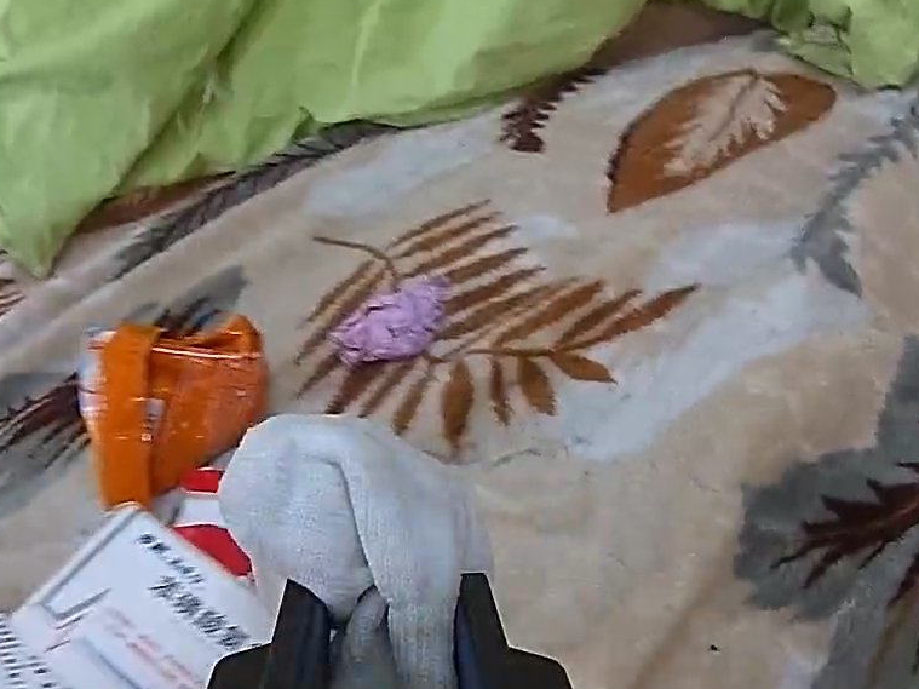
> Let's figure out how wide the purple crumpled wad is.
A gripper closing on the purple crumpled wad needs an opening of about 1.8 inches.
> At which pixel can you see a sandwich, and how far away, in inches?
I can't tell, because I don't see any sandwich.
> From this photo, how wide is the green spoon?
No green spoon in view, so I can't say.
